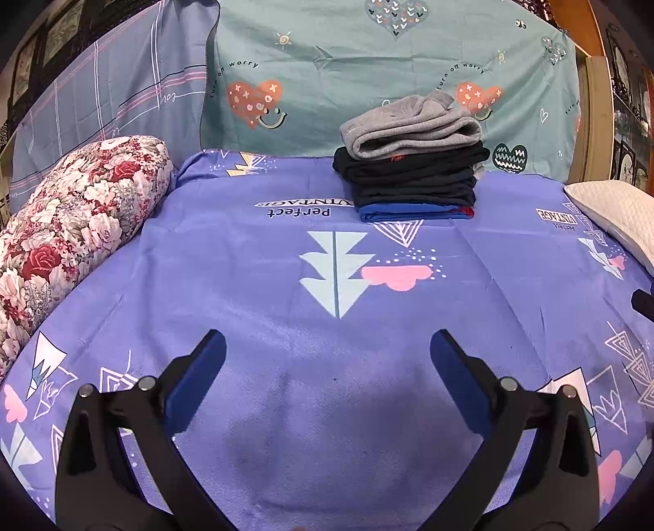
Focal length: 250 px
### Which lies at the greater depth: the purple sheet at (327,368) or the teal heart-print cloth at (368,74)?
teal heart-print cloth

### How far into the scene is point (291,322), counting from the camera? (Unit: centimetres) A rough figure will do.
24

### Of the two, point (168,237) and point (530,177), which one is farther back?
point (530,177)

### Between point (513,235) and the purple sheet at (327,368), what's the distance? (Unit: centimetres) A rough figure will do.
39

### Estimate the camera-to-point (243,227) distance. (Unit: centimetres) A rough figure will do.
38

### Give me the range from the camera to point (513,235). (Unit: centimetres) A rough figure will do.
36

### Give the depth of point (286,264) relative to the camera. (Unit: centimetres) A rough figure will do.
32

